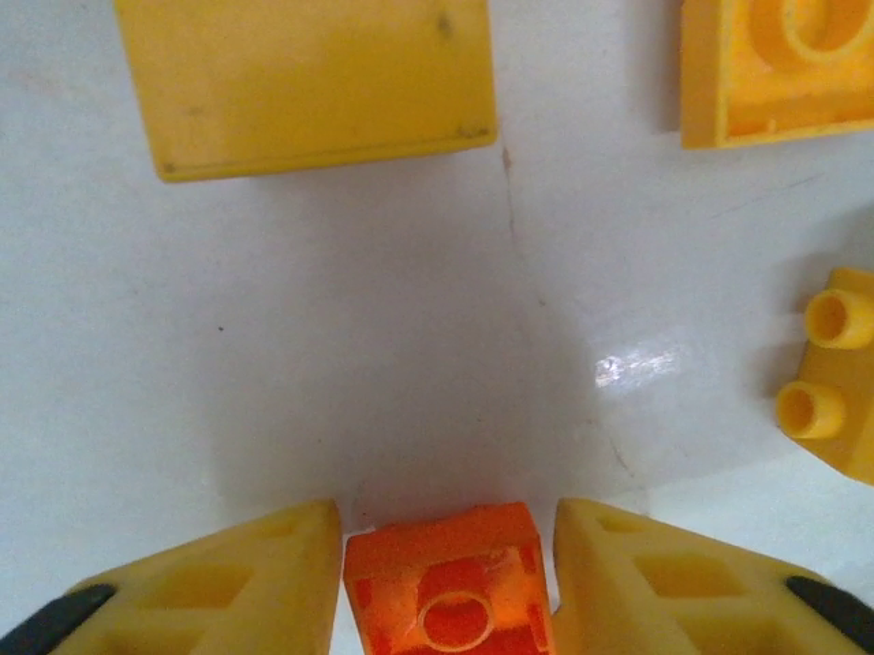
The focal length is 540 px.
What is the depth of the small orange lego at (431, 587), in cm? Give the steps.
Physical size ~ 3.2 cm
Opposite edges: (349, 595), (543, 577)
Apparent size = sqrt((543 - 349)**2 + (595 - 577)**2) = 195 px
Depth = focal length * physical size / apparent size = 540 * 3.2 / 195 = 8.9 cm
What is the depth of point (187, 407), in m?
0.088
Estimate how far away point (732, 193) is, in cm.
8.5
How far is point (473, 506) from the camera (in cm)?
9.8
